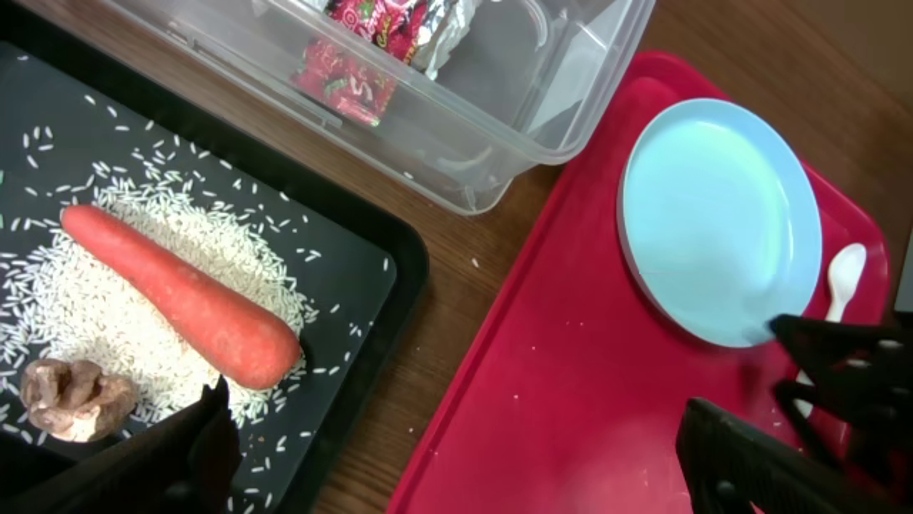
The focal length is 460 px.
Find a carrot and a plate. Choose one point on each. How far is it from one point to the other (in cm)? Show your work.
Carrot: at (233, 330), depth: about 21.3 cm
Plate: at (718, 207), depth: about 35.8 cm
Difference across the image: about 31.5 cm
Depth difference = 35.8 - 21.3 = 14.5 cm
Straight-line distance = sqrt(difference across the image^2 + depth difference^2) = sqrt(31.5^2 + 14.5^2) = 34.7 cm
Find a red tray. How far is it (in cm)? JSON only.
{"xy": [549, 437], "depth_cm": 29.5}
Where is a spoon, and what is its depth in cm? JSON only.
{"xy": [845, 270], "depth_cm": 38.0}
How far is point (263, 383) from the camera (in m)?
0.22
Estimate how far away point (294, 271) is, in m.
0.26
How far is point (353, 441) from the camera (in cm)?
26.2
